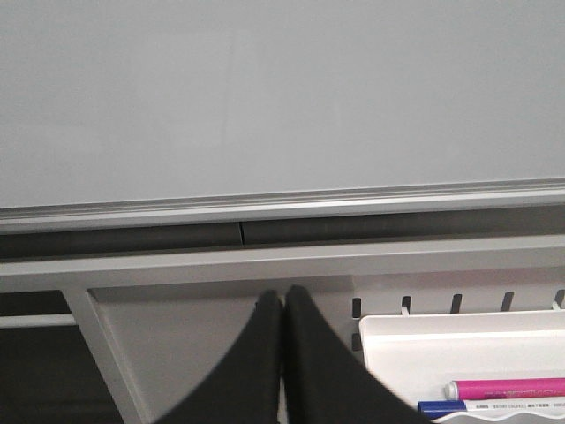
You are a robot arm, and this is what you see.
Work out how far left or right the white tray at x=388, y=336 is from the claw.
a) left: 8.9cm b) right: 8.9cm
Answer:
b
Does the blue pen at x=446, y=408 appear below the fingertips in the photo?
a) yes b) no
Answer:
a
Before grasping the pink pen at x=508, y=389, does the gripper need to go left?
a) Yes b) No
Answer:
b
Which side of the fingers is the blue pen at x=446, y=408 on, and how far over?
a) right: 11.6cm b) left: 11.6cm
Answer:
a
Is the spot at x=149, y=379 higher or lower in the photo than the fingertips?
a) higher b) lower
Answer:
b
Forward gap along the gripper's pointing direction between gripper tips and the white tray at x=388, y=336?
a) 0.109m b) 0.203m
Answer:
b
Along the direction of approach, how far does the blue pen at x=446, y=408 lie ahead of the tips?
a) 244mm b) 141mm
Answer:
b
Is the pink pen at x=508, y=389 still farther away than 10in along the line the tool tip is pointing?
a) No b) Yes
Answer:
a
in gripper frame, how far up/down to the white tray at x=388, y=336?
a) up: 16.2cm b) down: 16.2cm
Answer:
b
